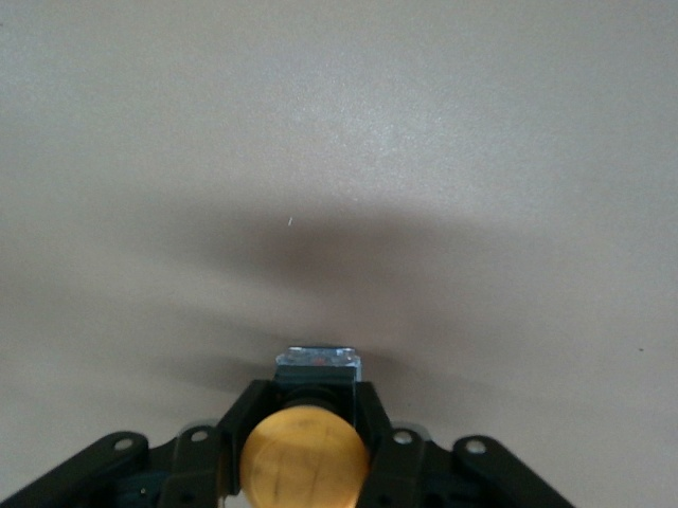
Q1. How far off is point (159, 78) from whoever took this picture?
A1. The camera depth at point (159, 78) is 0.178 metres.

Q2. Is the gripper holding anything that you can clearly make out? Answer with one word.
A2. Unclear

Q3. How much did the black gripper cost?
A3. Can't tell from the photo.

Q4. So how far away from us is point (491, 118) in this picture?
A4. In this image, the depth of point (491, 118) is roughly 0.174 metres.

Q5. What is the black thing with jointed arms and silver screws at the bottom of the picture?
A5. It looks like the robot's gripper.

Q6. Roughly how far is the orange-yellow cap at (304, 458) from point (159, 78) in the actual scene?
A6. The straight-line distance between the orange-yellow cap at (304, 458) and point (159, 78) is 0.164 metres.

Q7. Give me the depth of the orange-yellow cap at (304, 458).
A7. From where the picture was taken, the orange-yellow cap at (304, 458) is about 0.120 metres away.

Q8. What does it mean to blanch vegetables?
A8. Briefly boil, then cool quickly.

